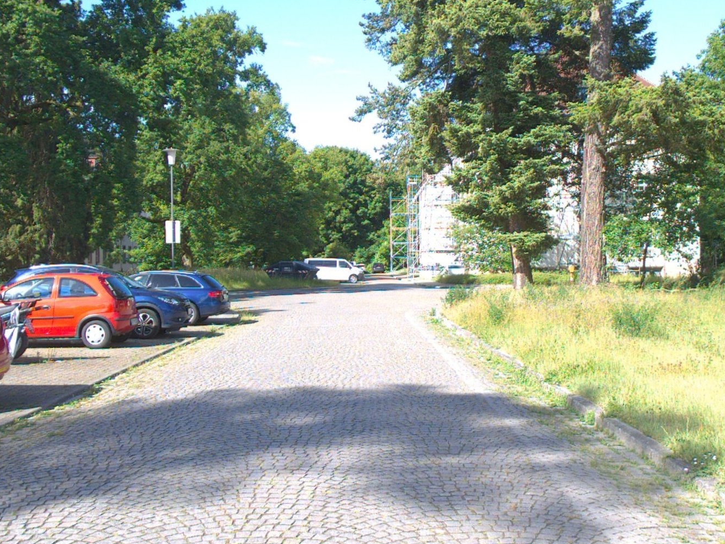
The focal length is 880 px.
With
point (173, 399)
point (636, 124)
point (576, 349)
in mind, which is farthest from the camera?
point (636, 124)

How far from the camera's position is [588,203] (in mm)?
31325

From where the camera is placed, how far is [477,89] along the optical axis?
32.6 m

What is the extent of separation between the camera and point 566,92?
3515 cm

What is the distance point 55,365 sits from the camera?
14421 millimetres

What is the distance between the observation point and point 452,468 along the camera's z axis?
6.72 m

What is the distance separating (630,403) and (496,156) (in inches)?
897

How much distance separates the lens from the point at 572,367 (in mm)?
11177

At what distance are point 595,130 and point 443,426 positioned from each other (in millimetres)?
22592

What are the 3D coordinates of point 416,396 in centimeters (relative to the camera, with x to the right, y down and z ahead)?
(63, 138, 1024)

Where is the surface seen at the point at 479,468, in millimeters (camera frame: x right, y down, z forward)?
(881, 1420, 6677)

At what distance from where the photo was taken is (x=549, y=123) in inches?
1241

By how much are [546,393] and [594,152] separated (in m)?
21.5

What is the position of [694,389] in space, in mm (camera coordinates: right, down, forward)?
(3357, 1127, 8866)

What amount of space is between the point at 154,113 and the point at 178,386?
96.7 feet

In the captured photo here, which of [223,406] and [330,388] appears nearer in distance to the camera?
[223,406]

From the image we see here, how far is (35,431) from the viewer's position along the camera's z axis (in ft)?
29.3

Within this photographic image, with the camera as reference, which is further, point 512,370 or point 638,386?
point 512,370

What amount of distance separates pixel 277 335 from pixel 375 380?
7857 millimetres

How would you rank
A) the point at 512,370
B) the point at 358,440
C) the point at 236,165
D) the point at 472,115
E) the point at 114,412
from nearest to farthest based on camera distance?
1. the point at 358,440
2. the point at 114,412
3. the point at 512,370
4. the point at 472,115
5. the point at 236,165

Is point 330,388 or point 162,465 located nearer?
point 162,465

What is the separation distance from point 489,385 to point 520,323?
5509mm

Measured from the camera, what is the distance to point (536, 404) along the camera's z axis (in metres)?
9.98
